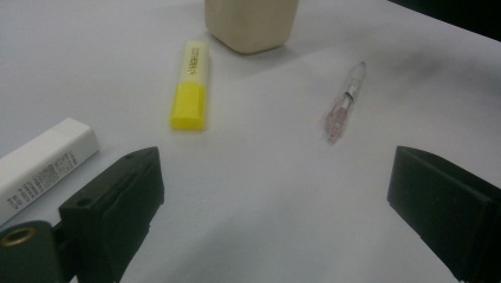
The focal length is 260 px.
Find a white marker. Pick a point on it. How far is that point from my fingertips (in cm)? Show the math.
Where the fingertips would meet: at (272, 158), depth ≈ 11.4 cm
White marker: at (41, 165), depth ≈ 13.0 cm
Ahead = object depth − fingertip depth = 13.0 − 11.4 = 1.6 cm
Right of the fingertips ≈ -11.6 cm
Down from the fingertips ≈ 0.5 cm
Total distance = √(ahead² + right² + down²) = √(1.6² + (-11.6)² + 0.5²) = 11.7 cm
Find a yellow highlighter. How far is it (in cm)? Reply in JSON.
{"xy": [190, 86], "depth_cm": 20.3}
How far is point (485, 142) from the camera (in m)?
0.231
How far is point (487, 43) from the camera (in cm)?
41.9
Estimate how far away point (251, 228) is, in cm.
14.4
